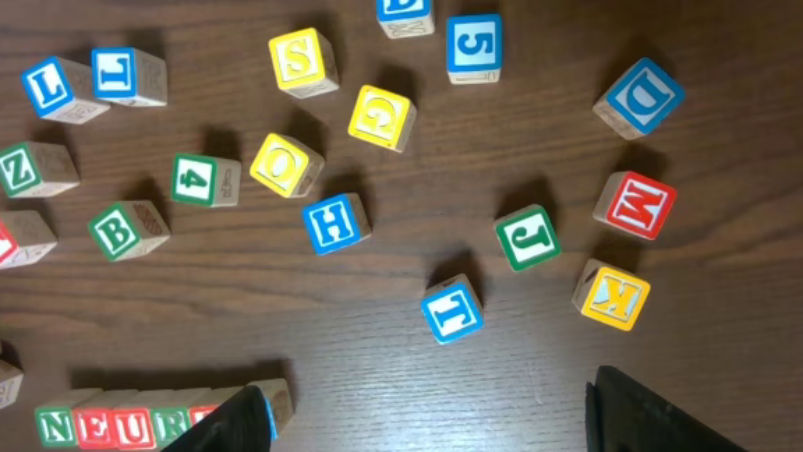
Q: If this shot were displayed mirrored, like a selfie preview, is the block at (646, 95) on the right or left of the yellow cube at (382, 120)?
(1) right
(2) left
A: (2) left
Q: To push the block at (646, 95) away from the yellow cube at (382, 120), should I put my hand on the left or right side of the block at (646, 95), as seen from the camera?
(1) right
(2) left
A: (2) left
